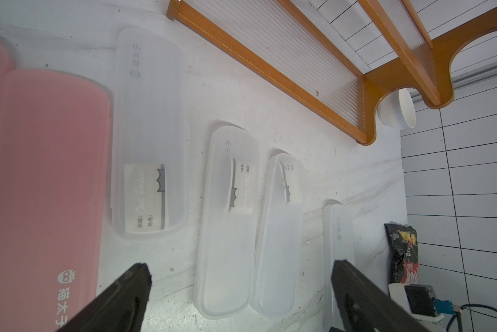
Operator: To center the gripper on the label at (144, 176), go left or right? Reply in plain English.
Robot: The label at (144, 176) is positioned to the gripper's left.
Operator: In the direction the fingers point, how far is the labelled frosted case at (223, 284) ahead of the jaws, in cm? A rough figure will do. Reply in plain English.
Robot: The gripper's remaining advance to be level with the labelled frosted case at (223, 284) is 9 cm.
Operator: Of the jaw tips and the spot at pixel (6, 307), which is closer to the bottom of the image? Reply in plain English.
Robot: The spot at pixel (6, 307) is closer to the bottom edge than the jaw tips.
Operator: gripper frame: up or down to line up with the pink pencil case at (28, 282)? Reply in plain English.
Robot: To aim directly at the pink pencil case at (28, 282), the end effector must shift, in its own frame, down.
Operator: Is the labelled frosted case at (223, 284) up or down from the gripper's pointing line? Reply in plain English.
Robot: For pointing at the labelled frosted case at (223, 284), the required vertical shift in the gripper frame is down.
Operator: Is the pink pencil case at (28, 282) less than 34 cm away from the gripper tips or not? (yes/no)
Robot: Yes
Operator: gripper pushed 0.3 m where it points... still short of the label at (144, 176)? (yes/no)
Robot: No
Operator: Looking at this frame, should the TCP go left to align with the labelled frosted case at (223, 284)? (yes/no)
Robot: Yes
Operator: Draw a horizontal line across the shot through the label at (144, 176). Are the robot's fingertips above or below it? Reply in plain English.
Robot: The robot's fingertips appear below the label at (144, 176) in the shot.
